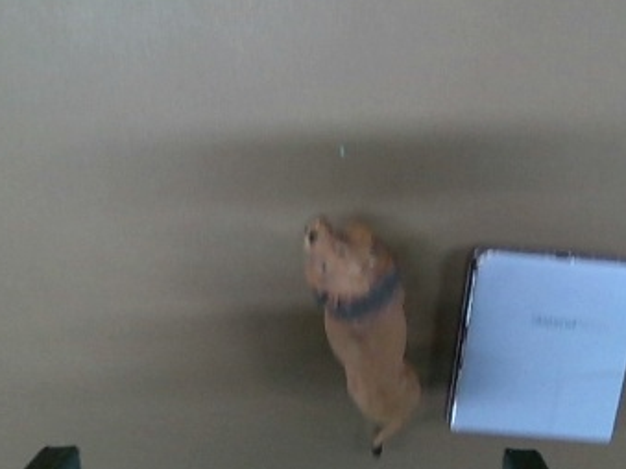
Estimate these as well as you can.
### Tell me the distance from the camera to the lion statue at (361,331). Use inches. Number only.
10.5

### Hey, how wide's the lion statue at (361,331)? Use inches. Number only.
1.3

